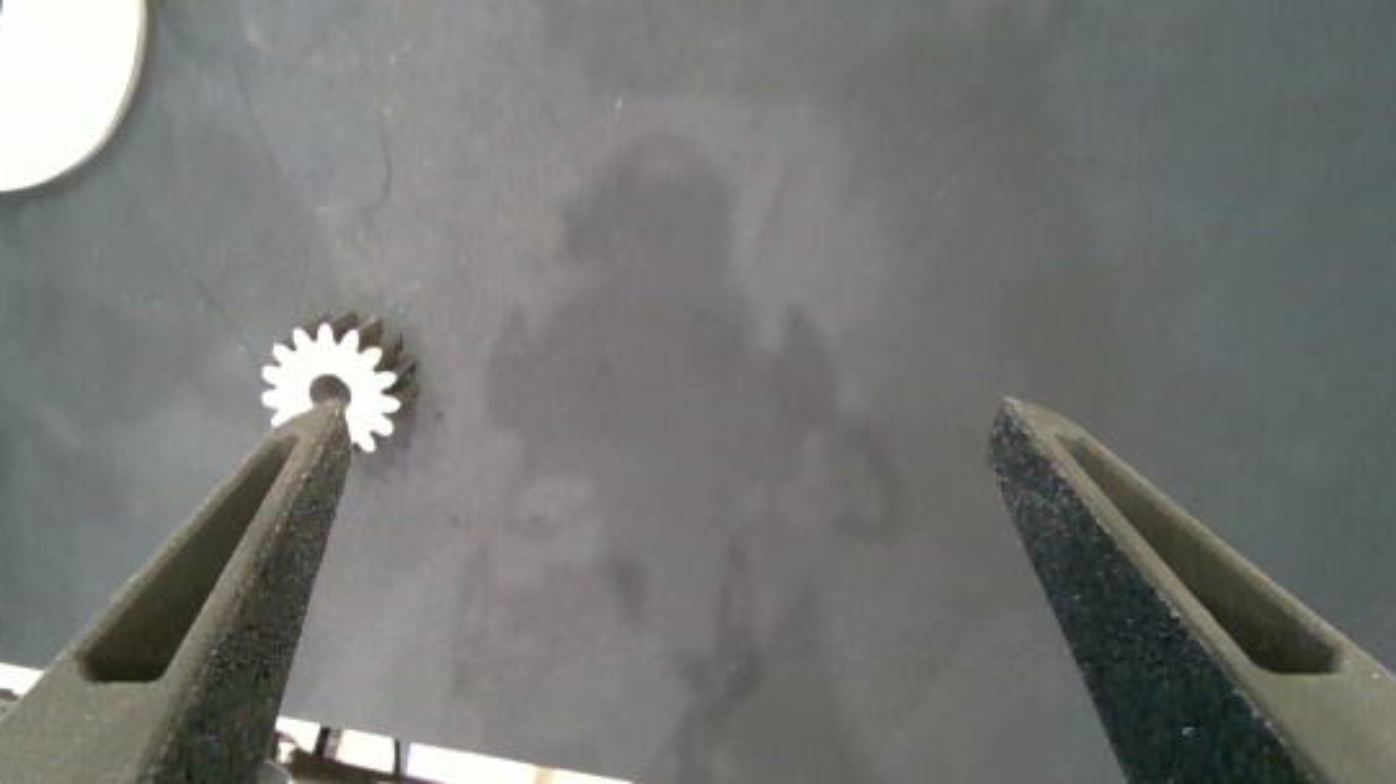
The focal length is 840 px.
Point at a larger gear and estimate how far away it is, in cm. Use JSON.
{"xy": [341, 362], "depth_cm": 29.9}
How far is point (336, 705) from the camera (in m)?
0.384
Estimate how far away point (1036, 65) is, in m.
0.285
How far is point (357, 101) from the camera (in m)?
0.299
